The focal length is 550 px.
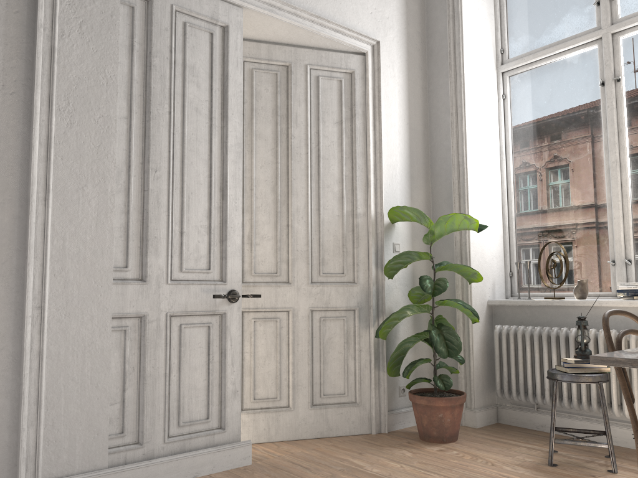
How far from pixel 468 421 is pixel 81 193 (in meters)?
3.11

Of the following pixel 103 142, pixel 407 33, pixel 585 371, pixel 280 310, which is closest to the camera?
pixel 103 142

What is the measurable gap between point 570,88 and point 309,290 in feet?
8.24

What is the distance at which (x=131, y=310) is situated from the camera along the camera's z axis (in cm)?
291

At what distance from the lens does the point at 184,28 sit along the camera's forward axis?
326 cm

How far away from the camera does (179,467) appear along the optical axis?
2965 mm

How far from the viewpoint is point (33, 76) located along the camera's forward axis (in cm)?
265

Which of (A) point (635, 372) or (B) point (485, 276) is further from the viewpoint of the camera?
(B) point (485, 276)

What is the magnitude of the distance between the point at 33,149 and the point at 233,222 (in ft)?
3.79

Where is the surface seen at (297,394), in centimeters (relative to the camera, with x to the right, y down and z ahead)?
(-15, 104, 381)

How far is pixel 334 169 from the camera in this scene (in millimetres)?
4060

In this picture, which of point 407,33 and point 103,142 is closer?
point 103,142

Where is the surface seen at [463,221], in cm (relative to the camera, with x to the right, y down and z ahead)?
(98, -15, 374)

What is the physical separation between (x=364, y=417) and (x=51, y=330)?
2.22m

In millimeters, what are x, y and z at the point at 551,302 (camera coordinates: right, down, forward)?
(1647, 419, 3921)

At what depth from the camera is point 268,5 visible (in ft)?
11.9

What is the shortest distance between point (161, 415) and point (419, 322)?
216 cm

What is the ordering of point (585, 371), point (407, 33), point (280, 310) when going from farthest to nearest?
point (407, 33)
point (280, 310)
point (585, 371)

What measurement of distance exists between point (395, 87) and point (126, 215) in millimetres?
2425

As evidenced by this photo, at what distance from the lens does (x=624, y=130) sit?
3.88 meters

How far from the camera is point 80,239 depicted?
9.04ft

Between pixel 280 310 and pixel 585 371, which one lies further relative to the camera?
pixel 280 310

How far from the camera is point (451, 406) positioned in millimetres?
3651
